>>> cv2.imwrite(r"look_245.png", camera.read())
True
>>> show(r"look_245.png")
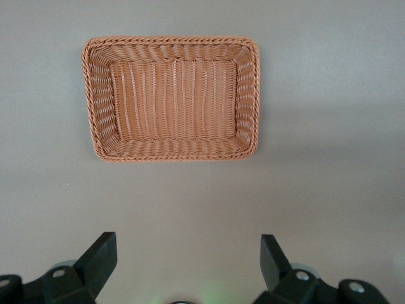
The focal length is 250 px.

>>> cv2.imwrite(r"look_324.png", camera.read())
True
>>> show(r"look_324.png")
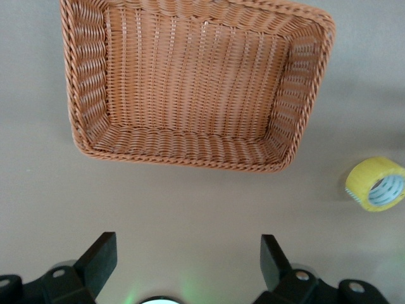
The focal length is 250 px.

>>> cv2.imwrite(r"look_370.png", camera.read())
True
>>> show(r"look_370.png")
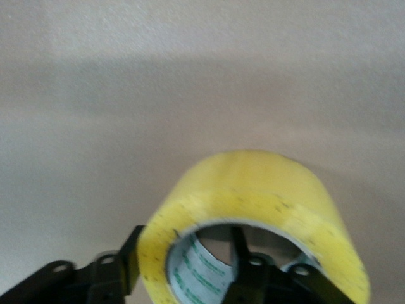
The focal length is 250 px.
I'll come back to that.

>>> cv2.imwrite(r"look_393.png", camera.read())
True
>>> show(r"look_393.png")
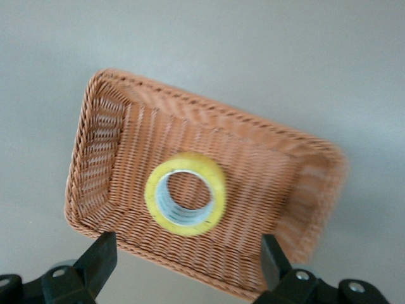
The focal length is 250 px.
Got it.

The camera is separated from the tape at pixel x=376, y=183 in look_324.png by 53 cm.
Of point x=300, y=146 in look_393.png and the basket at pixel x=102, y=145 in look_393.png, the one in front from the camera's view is point x=300, y=146 in look_393.png.
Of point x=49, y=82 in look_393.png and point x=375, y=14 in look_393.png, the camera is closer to point x=375, y=14 in look_393.png.
